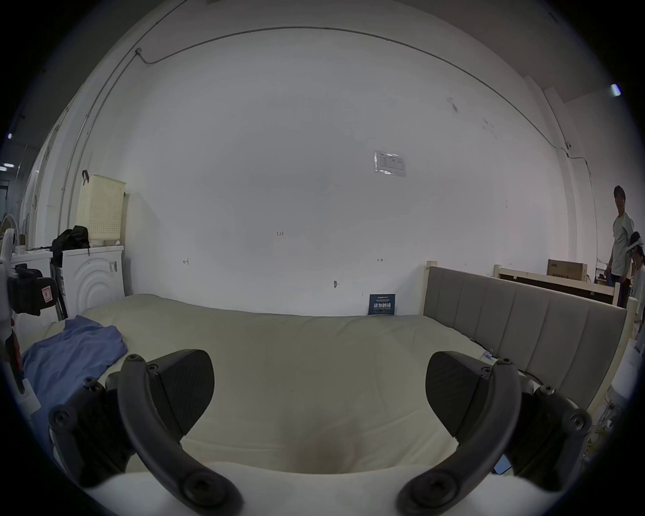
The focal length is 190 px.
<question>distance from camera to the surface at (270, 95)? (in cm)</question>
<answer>I'd estimate 99.8 cm.</answer>
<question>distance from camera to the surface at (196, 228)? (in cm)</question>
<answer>I'd estimate 103.3 cm.</answer>
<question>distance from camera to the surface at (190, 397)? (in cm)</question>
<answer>I'd estimate 5.3 cm.</answer>
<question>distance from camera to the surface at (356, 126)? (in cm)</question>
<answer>I'd estimate 107.1 cm.</answer>
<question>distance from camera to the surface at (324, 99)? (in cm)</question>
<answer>I'd estimate 103.6 cm.</answer>
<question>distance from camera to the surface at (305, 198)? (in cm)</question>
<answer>I'd estimate 108.0 cm.</answer>
